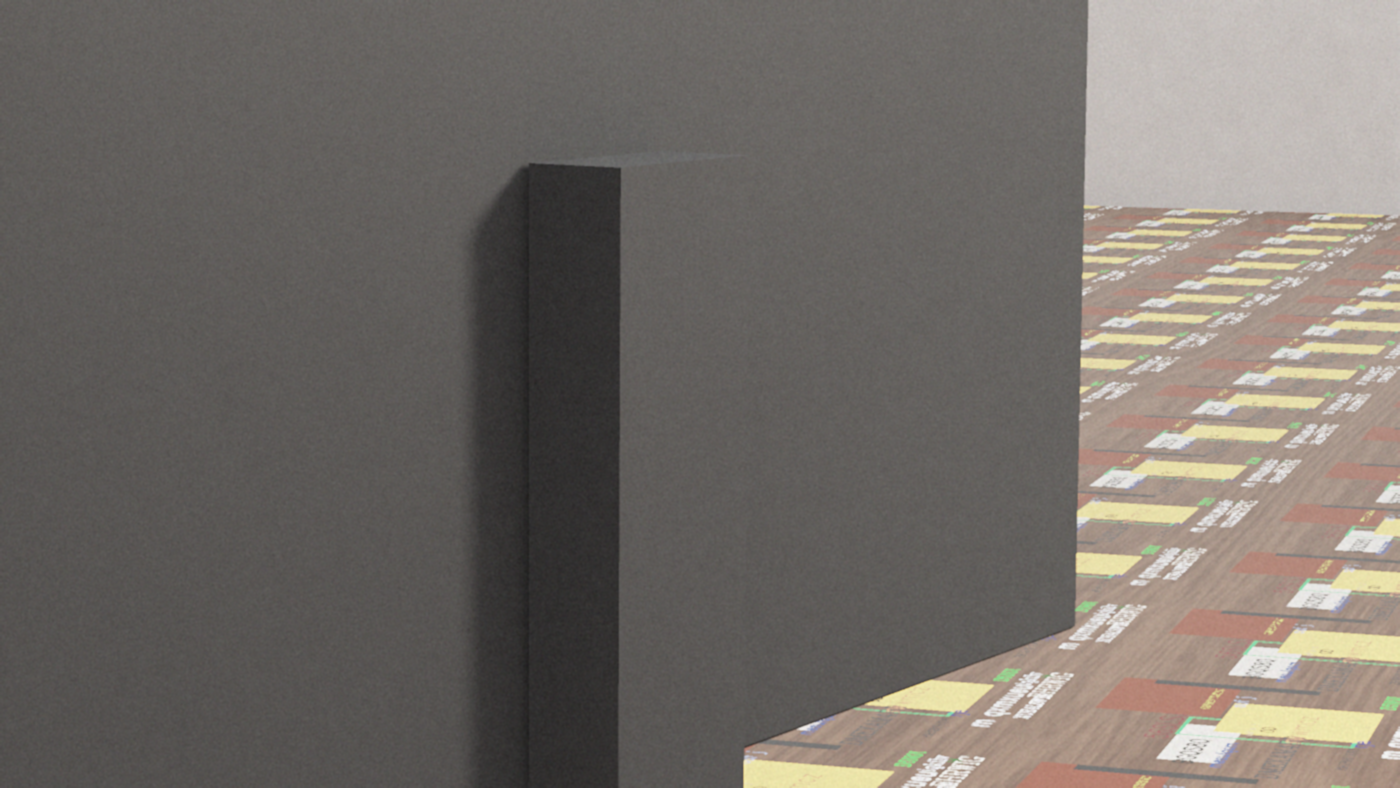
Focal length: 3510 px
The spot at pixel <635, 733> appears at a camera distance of 80.7 centimetres.
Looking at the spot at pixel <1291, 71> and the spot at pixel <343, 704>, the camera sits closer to the spot at pixel <343, 704>.
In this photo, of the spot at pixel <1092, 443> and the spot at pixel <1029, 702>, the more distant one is the spot at pixel <1092, 443>.
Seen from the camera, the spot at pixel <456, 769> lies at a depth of 79.4 centimetres.
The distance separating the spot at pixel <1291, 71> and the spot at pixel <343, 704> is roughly 356.1 centimetres.
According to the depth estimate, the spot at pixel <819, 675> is 93.1 centimetres from the camera.
